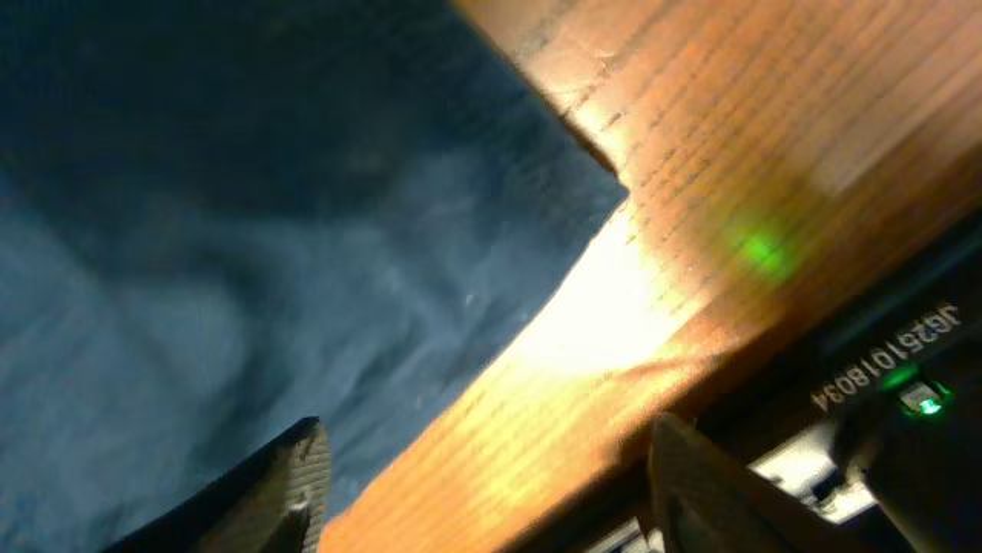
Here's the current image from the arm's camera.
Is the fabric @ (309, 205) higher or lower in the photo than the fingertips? Higher.
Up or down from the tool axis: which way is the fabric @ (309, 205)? Up.
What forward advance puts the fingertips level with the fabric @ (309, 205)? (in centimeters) 4.1 centimeters.
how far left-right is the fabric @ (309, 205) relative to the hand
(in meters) Left 0.042 meters.
